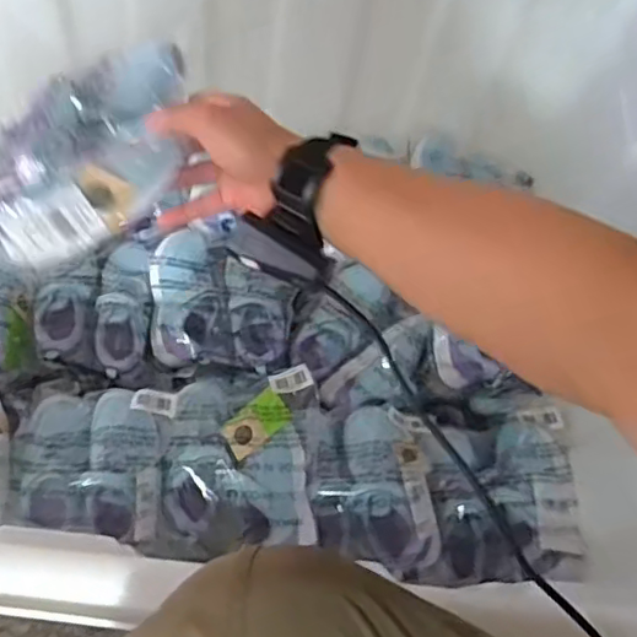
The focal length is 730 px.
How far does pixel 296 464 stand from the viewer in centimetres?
82.5

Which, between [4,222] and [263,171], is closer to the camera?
[263,171]

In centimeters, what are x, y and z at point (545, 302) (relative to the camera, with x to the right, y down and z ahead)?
(10.7, -0.8, 38.2)

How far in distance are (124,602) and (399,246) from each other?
270 mm

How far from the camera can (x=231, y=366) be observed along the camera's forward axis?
3.053ft

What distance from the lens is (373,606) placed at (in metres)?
0.359

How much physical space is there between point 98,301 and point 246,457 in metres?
0.269

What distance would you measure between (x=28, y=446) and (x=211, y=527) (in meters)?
0.233

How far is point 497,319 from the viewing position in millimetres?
410

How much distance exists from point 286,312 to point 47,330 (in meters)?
0.303

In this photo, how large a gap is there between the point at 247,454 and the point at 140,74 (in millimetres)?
438

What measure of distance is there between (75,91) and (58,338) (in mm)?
385

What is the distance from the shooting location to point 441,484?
2.896 ft

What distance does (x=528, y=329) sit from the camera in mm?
397

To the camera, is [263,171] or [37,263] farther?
[37,263]

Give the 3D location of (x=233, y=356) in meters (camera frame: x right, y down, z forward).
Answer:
(-0.113, 0.048, 0.929)

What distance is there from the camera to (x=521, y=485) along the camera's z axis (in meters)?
0.888

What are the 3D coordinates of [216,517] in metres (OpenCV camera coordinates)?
(-0.116, 0.219, 0.801)

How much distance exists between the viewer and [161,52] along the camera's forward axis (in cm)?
58.6

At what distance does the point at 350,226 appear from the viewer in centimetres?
45.8
